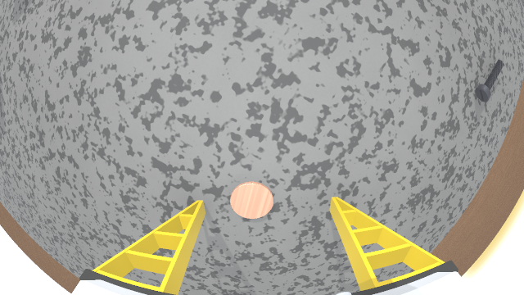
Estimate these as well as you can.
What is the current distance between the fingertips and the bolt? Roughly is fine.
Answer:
149 millimeters.
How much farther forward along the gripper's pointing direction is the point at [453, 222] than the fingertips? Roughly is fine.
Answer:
7 millimeters.
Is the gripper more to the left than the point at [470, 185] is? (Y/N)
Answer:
Y.
